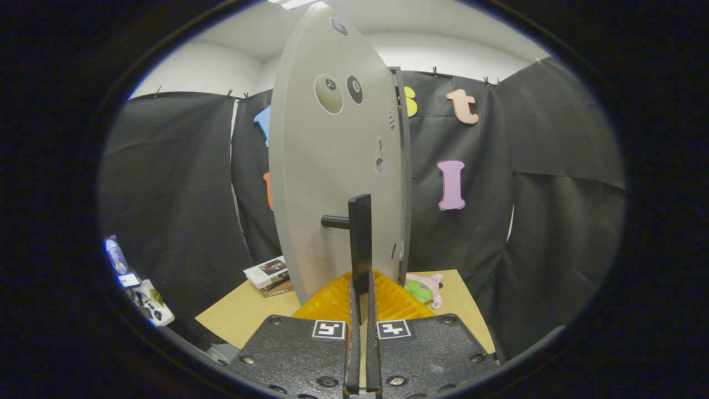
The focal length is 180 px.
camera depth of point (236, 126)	0.717 m
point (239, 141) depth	0.733 m
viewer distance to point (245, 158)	0.738 m
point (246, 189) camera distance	0.760 m
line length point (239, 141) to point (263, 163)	0.245 m
